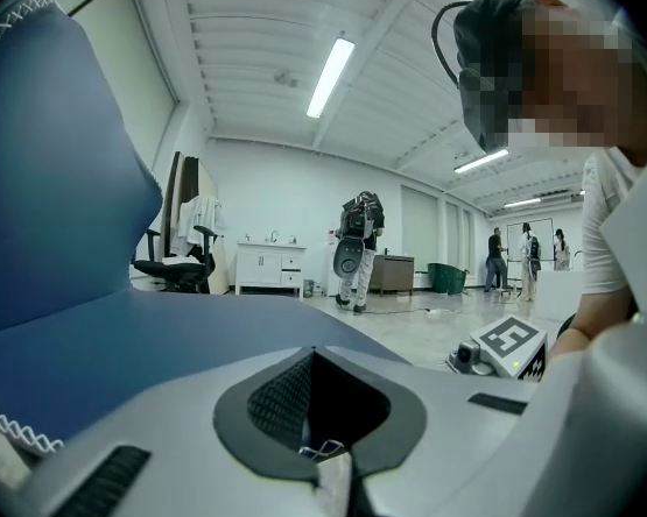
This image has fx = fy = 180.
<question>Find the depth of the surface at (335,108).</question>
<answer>around 215.2 centimetres</answer>
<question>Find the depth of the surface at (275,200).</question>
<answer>around 304.1 centimetres</answer>
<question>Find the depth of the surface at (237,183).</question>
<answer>around 283.3 centimetres</answer>
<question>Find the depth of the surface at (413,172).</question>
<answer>around 397.5 centimetres</answer>
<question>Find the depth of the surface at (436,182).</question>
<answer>around 423.2 centimetres</answer>
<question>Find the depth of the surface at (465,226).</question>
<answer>around 486.9 centimetres</answer>
